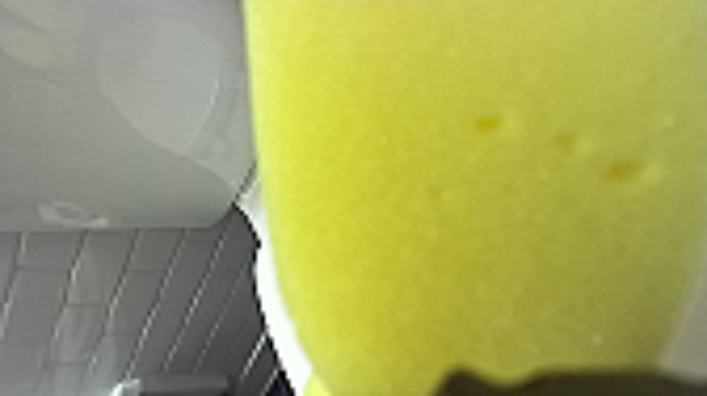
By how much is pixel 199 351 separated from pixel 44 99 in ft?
2.265

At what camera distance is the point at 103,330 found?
698 millimetres

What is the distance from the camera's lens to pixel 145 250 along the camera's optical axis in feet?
2.174

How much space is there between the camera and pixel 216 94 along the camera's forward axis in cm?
45.9

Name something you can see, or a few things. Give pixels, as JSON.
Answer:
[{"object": "sponge", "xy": [465, 191]}]

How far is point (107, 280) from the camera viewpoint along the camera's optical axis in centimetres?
65.0

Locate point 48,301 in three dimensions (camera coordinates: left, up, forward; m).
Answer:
(0.495, -0.168, 0.612)

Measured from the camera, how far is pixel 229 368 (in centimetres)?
97.8

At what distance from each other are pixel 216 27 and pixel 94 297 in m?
0.529

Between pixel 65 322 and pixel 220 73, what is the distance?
0.542 meters

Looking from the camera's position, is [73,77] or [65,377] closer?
[73,77]

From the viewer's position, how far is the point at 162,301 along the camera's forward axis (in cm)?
74.1

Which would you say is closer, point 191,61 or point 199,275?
point 191,61

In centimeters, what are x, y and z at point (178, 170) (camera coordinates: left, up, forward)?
(21.5, 4.0, 47.9)

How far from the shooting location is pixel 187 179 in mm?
489

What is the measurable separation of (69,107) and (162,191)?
0.454 ft

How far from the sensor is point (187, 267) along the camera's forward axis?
2.405 ft

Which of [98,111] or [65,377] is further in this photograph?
[65,377]
